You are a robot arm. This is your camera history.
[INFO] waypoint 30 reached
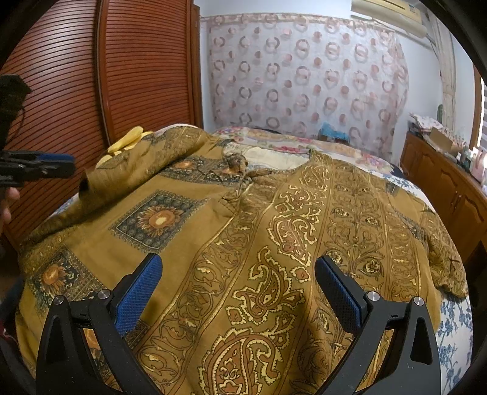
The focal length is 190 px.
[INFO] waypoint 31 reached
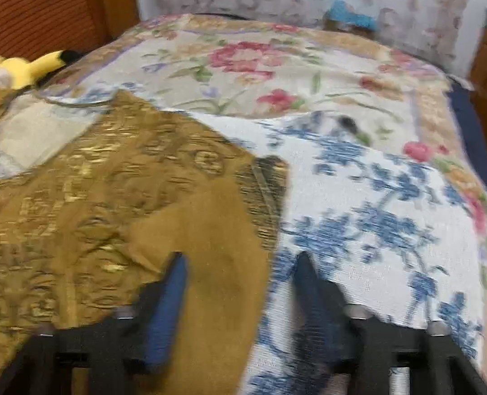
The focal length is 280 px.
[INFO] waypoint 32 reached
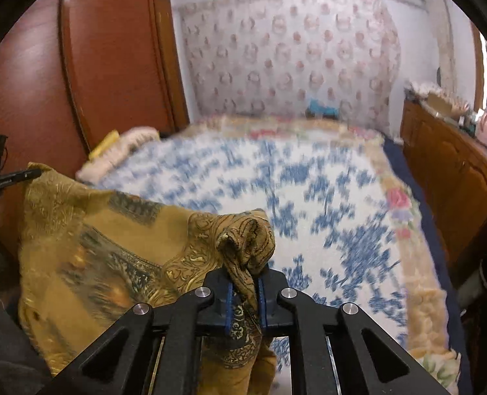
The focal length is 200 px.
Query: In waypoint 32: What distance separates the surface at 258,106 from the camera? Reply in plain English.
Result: Roughly 201.4 cm.
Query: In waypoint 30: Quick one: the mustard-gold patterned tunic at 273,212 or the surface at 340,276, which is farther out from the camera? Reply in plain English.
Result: The farther one is the mustard-gold patterned tunic at 273,212.
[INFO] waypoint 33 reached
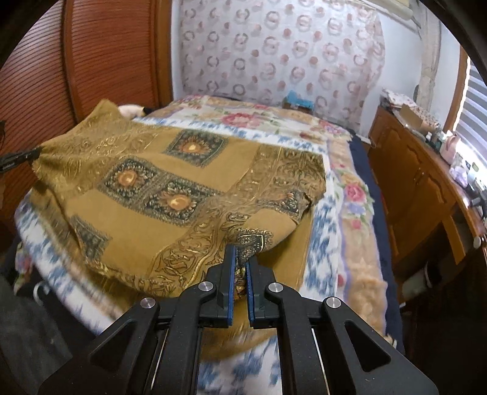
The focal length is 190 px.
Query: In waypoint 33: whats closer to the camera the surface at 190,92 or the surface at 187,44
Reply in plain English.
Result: The surface at 187,44 is nearer the lens.
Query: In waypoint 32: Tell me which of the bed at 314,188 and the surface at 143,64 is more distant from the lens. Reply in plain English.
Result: I'd go with the surface at 143,64.
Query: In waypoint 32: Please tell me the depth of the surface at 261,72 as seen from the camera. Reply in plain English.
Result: The depth is 177.5 cm.
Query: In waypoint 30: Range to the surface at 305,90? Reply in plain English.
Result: Around 162.6 cm.
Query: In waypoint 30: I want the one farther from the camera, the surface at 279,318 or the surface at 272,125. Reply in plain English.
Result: It would be the surface at 272,125.
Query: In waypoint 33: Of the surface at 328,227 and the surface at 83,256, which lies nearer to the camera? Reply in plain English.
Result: The closer one is the surface at 83,256.
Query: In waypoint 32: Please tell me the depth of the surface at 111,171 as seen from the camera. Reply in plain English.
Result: About 41.5 cm from the camera.
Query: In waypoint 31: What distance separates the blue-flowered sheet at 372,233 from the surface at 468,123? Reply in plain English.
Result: Around 88.6 cm, point to point.
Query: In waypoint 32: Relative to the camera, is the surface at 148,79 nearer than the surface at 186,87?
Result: yes
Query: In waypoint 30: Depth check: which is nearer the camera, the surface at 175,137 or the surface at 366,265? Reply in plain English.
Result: It's the surface at 366,265.
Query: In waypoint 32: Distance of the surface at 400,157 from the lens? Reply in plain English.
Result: Somewhere near 87.2 cm.
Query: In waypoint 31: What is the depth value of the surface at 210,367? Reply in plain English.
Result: It's 9.1 cm away.
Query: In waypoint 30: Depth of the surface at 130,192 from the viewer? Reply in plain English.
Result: Close to 26.2 cm.
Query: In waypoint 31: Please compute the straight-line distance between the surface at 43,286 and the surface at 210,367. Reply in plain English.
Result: 9.3 cm
